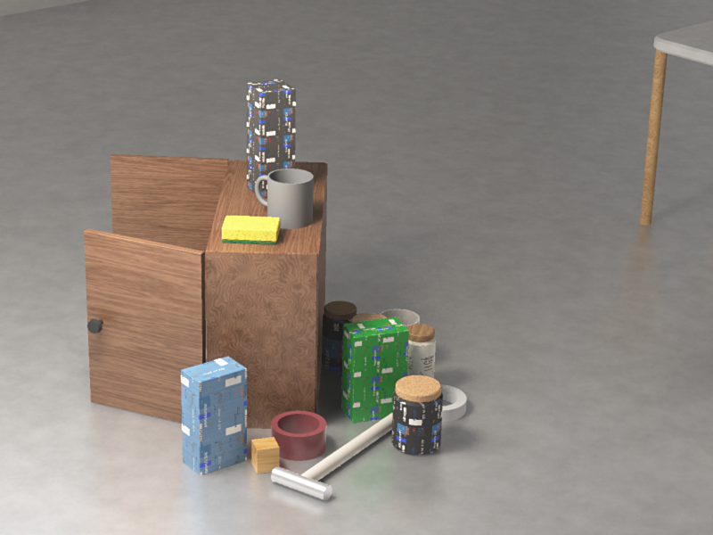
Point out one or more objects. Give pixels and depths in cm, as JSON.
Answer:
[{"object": "block", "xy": [266, 455], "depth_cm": 302.3}, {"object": "box", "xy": [269, 130], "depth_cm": 325.8}]

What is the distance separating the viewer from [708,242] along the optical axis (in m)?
4.09

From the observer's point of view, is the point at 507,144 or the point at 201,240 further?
the point at 507,144

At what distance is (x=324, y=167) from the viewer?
3479 millimetres

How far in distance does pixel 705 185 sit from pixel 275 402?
1720 mm

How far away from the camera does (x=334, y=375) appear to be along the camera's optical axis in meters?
3.40

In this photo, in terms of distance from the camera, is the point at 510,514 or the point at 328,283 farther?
the point at 328,283

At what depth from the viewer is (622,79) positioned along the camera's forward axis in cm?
531.5

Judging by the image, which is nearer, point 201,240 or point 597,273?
point 201,240

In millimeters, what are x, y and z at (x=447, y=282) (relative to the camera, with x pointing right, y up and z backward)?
(201, -32, -3836)

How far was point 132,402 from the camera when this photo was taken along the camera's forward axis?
322.6 cm

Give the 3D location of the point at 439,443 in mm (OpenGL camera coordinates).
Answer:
(150, -316, -3127)

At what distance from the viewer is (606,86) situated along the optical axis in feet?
17.20

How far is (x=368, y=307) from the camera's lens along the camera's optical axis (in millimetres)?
3702

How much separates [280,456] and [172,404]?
24.1 cm

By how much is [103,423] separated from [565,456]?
84.3cm

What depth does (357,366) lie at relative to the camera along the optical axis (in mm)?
3172

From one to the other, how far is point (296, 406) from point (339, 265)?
2.587 ft
